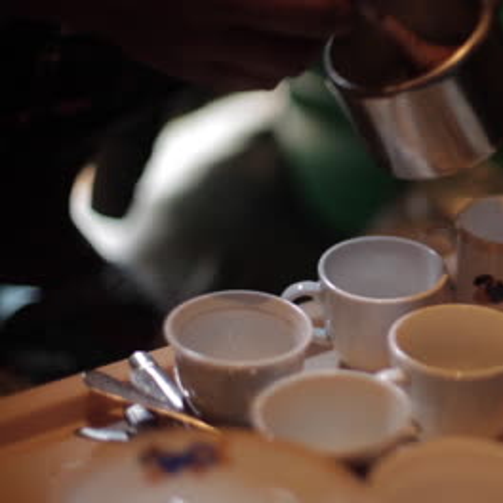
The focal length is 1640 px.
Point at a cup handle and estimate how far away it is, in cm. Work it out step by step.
Position in the image: (313, 296)
Edge pixels: (298, 282), (328, 345)
Size in pixels = √((328 − 298)² + (345 − 282)²) = 70 px
Real size ≈ 3.5 cm
Distance = focal length × real size ÷ size in pixels = 1640 × 3.5 ÷ 70 = 82.0 cm
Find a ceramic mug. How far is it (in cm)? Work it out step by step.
Position in the image: (372, 292)
Edge pixels: (317, 338), (433, 250)
Size in pixels = √((433 − 317)² + (338 − 250)²) = 146 px
Real size ≈ 7.3 cm
Distance = focal length × real size ÷ size in pixels = 1640 × 7.3 ÷ 146 = 82.0 cm
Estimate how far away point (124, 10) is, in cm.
77.9
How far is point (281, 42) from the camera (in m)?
0.786
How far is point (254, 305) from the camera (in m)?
0.779
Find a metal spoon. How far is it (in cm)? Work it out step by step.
Position in the image: (140, 399)
Edge pixels: (84, 376), (216, 429)
Size in pixels = √((216 − 84)² + (429 − 376)²) = 142 px
Real size ≈ 6.6 cm
Distance = focal length × real size ÷ size in pixels = 1640 × 6.6 ÷ 142 = 76.2 cm
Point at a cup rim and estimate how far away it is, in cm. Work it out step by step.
Position in the image: (347, 376)
Edge pixels: (252, 401), (412, 422)
Size in pixels = √((412 − 252)² + (422 − 401)²) = 161 px
Real size ≈ 6.6 cm
Distance = focal length × real size ÷ size in pixels = 1640 × 6.6 ÷ 161 = 67.2 cm
